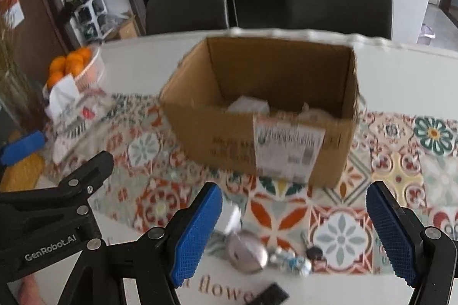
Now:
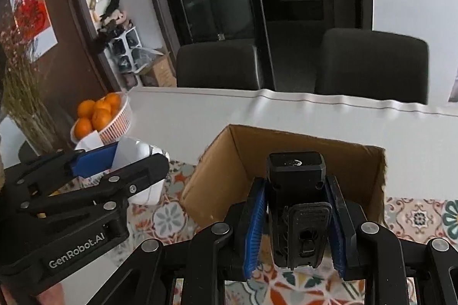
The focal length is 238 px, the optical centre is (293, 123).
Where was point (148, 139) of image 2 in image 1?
[119, 86]
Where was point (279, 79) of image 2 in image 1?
hidden
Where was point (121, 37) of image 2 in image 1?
[88, 5]
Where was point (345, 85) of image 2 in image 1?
[311, 26]
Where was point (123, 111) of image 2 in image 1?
[94, 61]
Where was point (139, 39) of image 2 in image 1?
[105, 5]
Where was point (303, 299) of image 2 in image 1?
[285, 209]
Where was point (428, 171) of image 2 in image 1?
[396, 91]
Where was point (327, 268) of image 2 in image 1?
[308, 157]
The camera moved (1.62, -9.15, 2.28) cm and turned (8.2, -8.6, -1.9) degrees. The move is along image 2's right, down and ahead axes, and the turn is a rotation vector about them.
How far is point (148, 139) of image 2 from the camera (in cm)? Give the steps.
Match in image 1: (119, 86)
Lens distortion: too large to triangulate
Estimated depth ≈ 58.1 cm
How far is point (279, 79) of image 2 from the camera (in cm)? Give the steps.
Match in image 1: hidden, so can't triangulate
Estimated depth ≈ 211.9 cm
